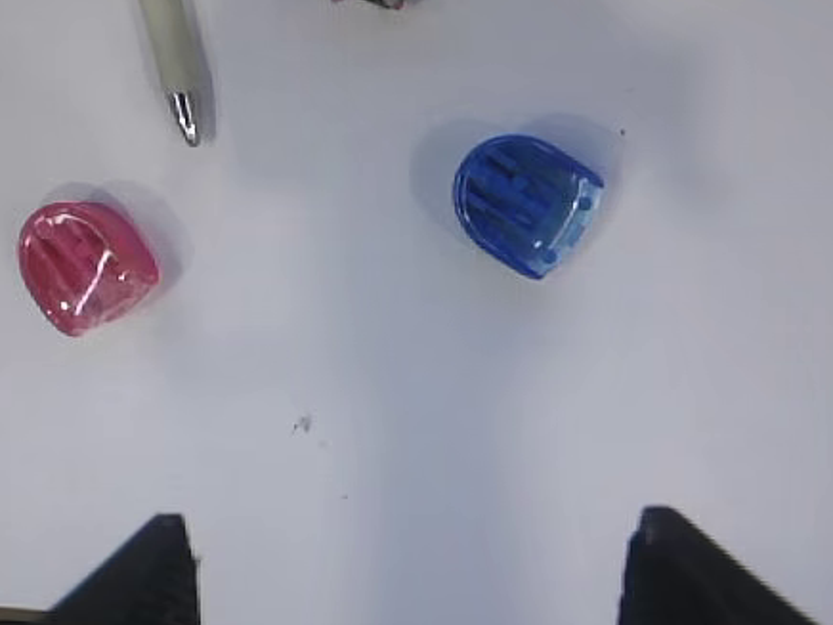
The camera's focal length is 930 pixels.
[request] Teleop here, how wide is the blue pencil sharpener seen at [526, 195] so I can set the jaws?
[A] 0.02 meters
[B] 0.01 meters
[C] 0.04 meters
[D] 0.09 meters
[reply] [C]
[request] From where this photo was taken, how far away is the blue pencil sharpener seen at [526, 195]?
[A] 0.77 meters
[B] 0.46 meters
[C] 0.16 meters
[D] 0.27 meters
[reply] [D]
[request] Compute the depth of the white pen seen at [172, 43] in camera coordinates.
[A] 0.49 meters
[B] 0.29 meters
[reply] [B]
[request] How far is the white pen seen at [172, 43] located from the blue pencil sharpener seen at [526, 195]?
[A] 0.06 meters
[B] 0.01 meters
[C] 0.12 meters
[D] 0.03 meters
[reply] [C]
